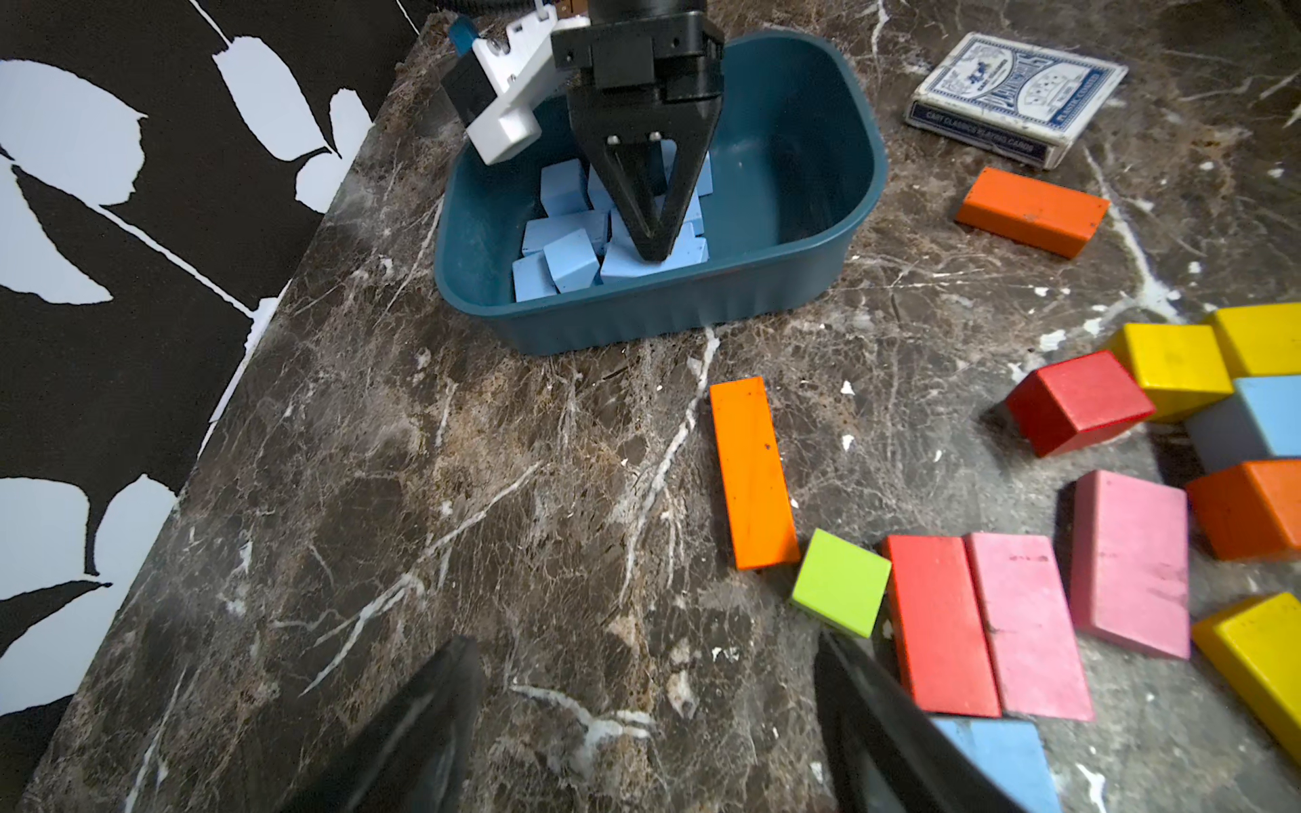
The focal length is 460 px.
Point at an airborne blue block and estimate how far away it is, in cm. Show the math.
Position in the image: (562, 196)
Edges: (558, 163), (567, 213)
Size in pixels = √((567 - 558)² + (213 - 163)²) = 51 px
Actual size ≈ 3.4 cm
Depth = focal length × actual size / size in pixels = 460 × 3.4 / 51 = 30.7 cm
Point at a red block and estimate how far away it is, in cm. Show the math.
Position in the image: (946, 670)
Edges: (896, 636), (980, 618)
Size in pixels = √((980 - 896)² + (636 - 618)²) = 86 px
Actual size ≈ 3.3 cm
Depth = focal length × actual size / size in pixels = 460 × 3.3 / 86 = 17.7 cm
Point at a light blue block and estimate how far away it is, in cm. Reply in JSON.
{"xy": [1000, 746], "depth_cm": 16.2}
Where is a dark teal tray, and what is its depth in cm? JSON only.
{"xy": [797, 150], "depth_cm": 31.0}
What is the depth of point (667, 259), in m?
0.272
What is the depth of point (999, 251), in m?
0.255
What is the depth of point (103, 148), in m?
0.306
